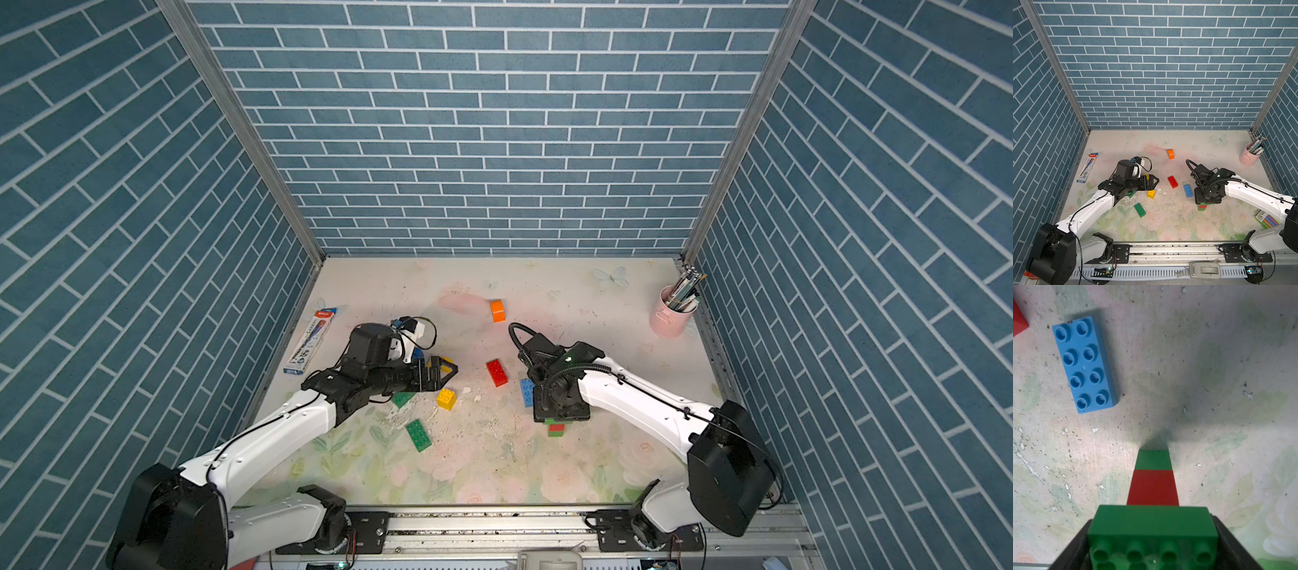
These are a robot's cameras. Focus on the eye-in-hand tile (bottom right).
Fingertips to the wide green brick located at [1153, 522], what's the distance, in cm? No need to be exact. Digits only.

2

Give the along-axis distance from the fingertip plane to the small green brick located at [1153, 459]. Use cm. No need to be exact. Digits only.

6

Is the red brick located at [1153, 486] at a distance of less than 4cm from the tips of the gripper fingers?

yes

